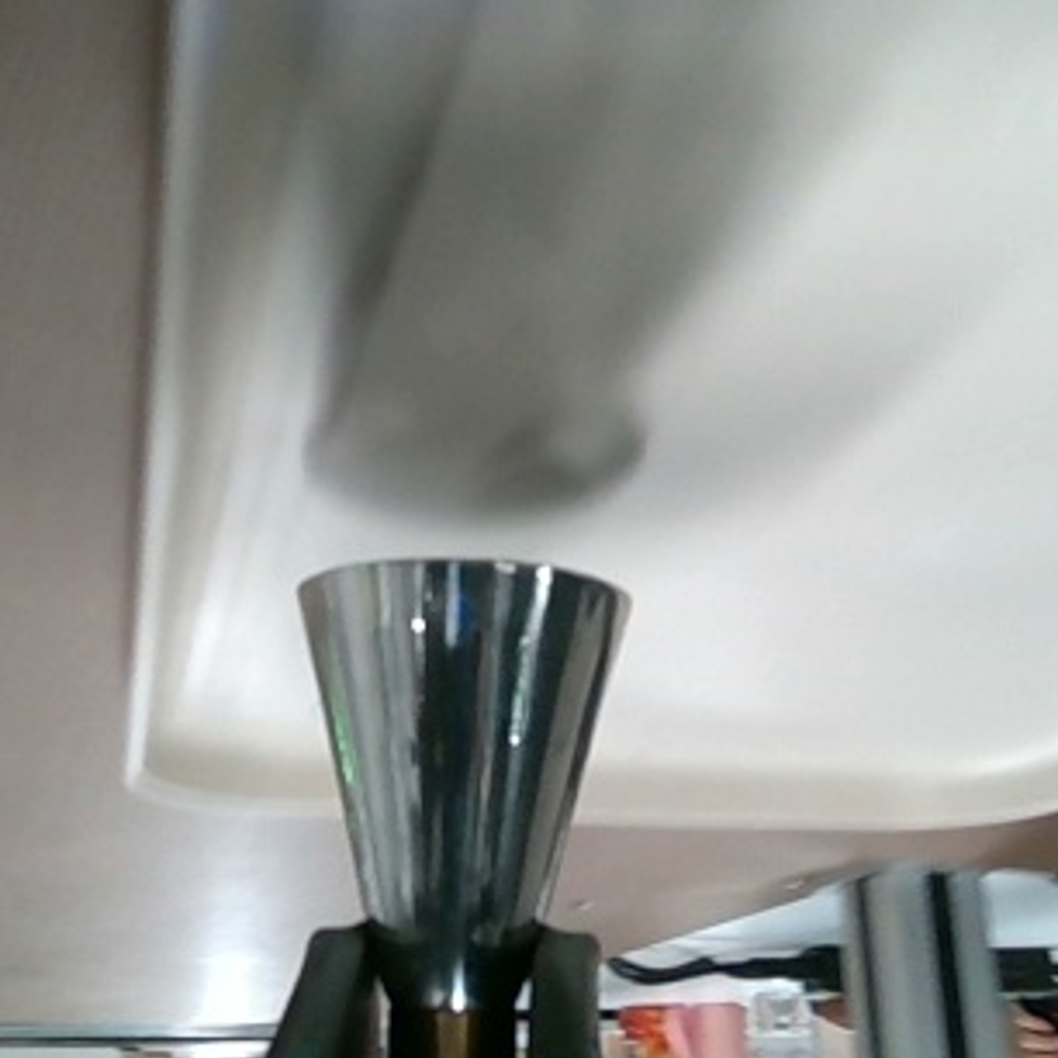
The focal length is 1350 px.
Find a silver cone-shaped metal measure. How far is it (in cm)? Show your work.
Position in the image: (465, 669)
Opposite edges: (465, 561), (465, 1007)
Apparent span = 1007 - 561 = 446 px
Physical span: about 4.7 cm
Distance = focal length * physical span / apparent span = 1350 * 4.7 / 446 = 14.2 cm
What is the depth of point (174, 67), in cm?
10.3
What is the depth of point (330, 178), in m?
0.112
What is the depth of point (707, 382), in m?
0.147
